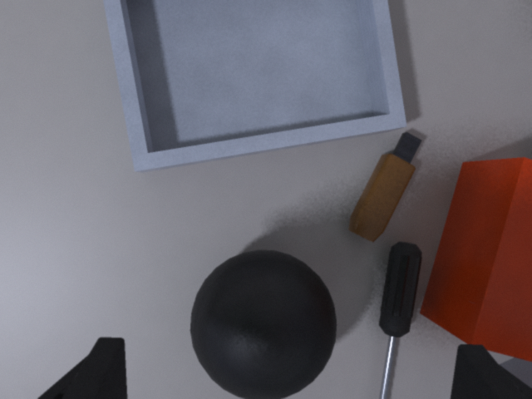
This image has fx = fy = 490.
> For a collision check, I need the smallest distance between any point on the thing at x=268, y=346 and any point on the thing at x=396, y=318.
3.0 cm.
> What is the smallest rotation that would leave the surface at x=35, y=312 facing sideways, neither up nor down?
90 deg.
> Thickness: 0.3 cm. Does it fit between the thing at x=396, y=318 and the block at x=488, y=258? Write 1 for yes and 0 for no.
1
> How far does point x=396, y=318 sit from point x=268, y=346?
7.4 cm.
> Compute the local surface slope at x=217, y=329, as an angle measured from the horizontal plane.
40 deg.
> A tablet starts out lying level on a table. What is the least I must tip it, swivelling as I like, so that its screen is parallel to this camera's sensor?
6 deg.
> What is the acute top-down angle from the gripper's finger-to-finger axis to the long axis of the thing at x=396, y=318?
83 deg.
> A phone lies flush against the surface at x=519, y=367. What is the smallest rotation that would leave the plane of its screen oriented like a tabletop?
90 deg.
